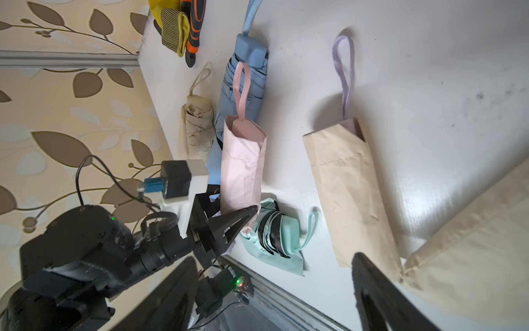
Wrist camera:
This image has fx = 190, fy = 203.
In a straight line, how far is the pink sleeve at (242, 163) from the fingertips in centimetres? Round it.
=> It's 15 cm.
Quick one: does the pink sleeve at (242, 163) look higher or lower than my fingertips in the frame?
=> The pink sleeve at (242, 163) is higher in the frame.
